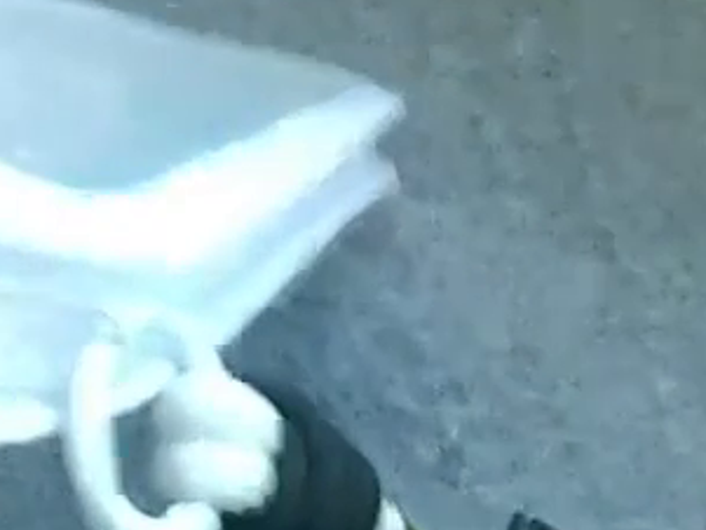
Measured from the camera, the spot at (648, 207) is 11 inches away.
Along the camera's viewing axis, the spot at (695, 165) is 11 inches out.
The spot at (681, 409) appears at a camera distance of 10 inches.
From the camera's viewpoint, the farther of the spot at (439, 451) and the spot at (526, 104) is the spot at (526, 104).
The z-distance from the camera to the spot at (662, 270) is 10 inches.
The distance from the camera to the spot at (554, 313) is 10 inches.
